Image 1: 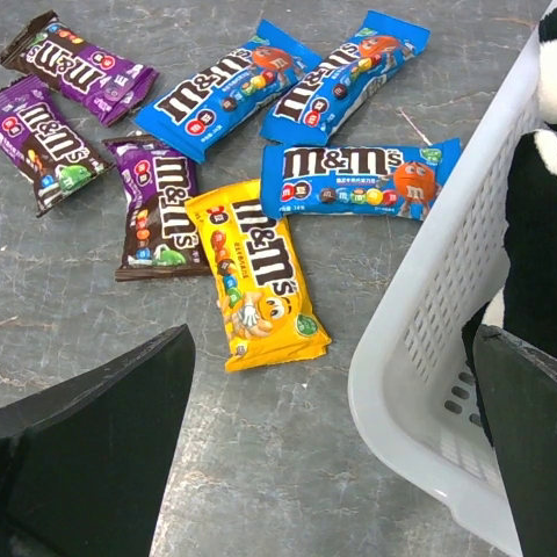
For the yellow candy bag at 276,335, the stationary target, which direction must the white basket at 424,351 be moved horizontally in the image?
left

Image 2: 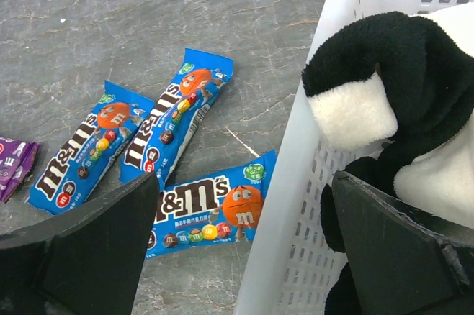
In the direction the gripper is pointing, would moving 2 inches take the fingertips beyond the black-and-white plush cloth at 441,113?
yes

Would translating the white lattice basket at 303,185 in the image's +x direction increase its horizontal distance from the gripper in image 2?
yes

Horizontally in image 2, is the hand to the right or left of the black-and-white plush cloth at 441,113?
left

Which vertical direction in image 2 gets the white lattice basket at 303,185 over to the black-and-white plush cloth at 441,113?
up

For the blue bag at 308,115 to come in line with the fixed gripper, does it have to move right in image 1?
yes

